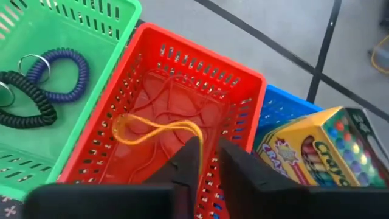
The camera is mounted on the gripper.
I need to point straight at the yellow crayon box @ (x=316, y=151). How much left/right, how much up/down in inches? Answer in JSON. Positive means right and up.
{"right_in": 3.0, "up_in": -0.7}
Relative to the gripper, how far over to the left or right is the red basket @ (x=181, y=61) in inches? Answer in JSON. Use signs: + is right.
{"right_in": -0.8}
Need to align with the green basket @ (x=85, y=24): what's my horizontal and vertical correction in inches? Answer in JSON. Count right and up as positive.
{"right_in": -4.4, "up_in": 2.6}
